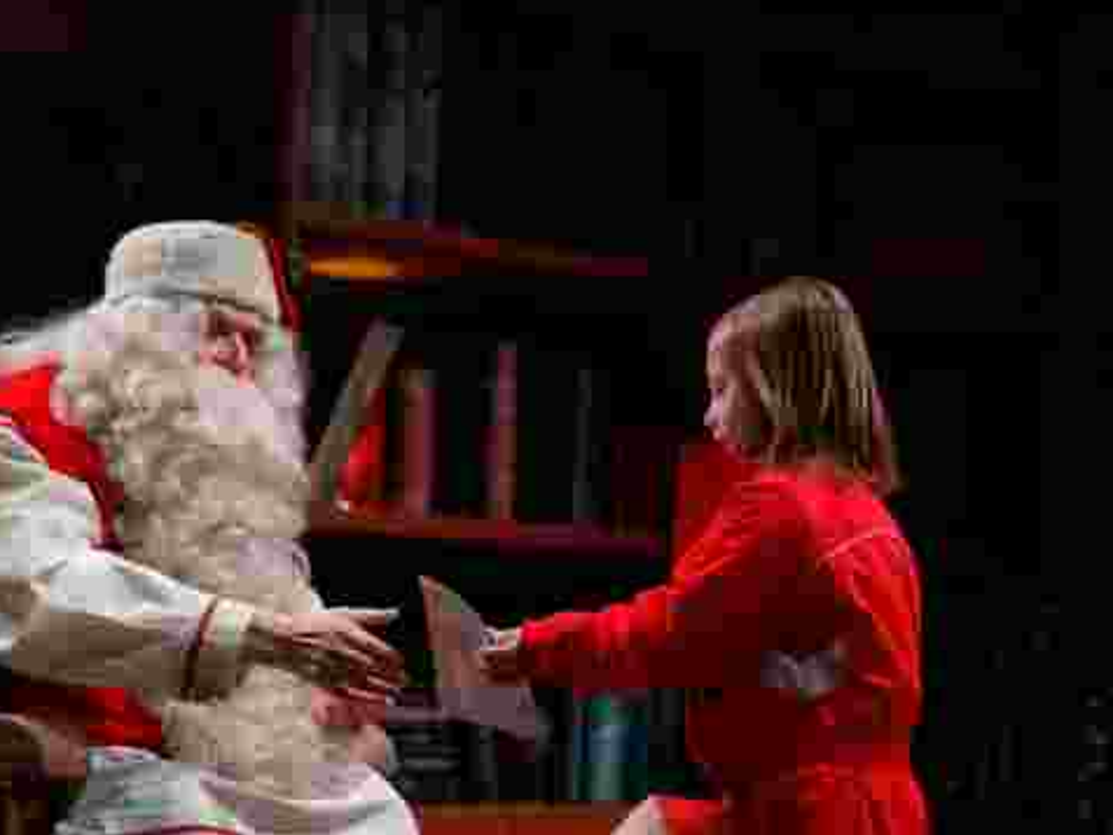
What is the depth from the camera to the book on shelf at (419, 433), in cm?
367.2
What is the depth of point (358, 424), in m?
2.908
